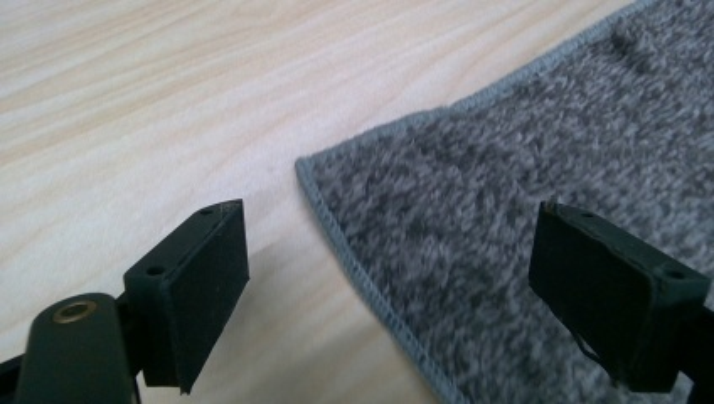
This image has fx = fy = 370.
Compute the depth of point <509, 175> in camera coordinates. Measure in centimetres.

12.6 cm.

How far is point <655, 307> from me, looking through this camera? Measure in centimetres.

6.1 cm.

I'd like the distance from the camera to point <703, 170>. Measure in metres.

0.135 m.

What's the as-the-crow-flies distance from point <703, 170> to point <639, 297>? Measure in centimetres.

11.1 cm.

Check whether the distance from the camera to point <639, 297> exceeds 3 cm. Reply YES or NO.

YES.

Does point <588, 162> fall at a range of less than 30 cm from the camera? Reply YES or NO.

YES.

